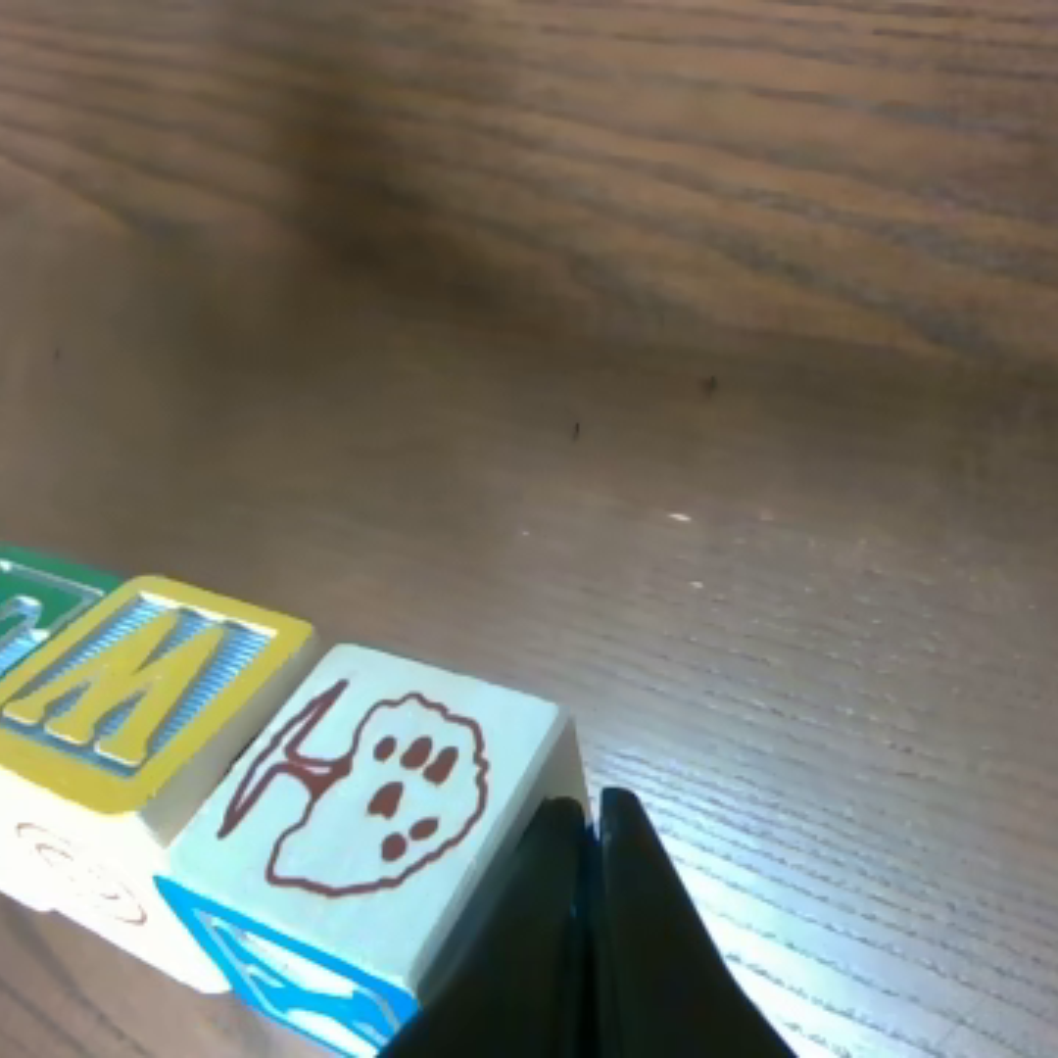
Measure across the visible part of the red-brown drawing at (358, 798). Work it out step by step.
Real size ≈ 2.3 cm
Edge pixels: (280, 887), (440, 706)
Size in the image = sqrt((440 - 280)^2 + (887 - 706)^2) = 242 px
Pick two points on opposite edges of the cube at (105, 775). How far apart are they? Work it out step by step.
Real size ≈ 4.1 cm
Edge pixels: (71, 914), (155, 578)
Size in the image = sqrt((155 - 71)^2 + (914 - 578)^2) = 346 px
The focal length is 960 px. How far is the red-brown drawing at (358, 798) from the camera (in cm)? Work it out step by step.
Depth = focal length * real size / size in the image = 960 * 2.3 / 242 = 9.1 cm
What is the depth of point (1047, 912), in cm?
20.7
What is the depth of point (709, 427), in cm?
24.4
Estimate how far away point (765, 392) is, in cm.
23.9
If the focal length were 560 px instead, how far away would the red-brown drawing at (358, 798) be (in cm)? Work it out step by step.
Depth = focal length * real size / size in the image = 560 * 2.3 / 242 = 5.3 cm
